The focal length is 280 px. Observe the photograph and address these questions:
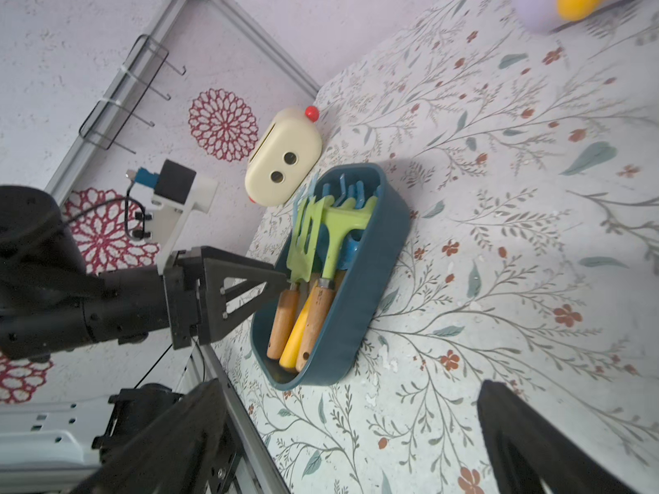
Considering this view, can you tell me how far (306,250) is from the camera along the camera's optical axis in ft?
1.08

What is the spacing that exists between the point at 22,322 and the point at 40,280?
1.81 inches

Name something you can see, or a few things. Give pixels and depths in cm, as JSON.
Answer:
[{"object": "yellow handle", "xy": [296, 338], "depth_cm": 30.6}, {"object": "storage box", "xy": [375, 274], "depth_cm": 28.5}, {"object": "cream box", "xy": [284, 157], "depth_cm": 58.3}, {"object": "green rake", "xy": [300, 244], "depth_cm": 33.7}, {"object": "floral tablecloth", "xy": [515, 256], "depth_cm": 21.3}]

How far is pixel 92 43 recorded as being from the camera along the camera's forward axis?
0.60 m

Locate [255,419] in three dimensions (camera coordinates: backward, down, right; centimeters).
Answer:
(-41.0, 23.1, -10.4)

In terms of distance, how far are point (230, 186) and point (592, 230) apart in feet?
2.44

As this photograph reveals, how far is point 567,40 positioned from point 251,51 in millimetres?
746

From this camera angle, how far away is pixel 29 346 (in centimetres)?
22.0

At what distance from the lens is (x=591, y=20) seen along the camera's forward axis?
23.8cm

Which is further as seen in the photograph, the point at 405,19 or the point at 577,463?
the point at 405,19

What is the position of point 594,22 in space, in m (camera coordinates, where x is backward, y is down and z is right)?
(-0.235, -0.196, 0.248)

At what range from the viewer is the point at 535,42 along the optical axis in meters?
0.28

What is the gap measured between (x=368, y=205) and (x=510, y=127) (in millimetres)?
159

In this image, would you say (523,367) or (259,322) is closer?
(523,367)

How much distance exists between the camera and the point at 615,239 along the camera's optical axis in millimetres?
167

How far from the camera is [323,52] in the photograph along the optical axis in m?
0.71

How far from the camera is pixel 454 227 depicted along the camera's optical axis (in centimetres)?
26.8

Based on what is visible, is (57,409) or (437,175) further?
(57,409)
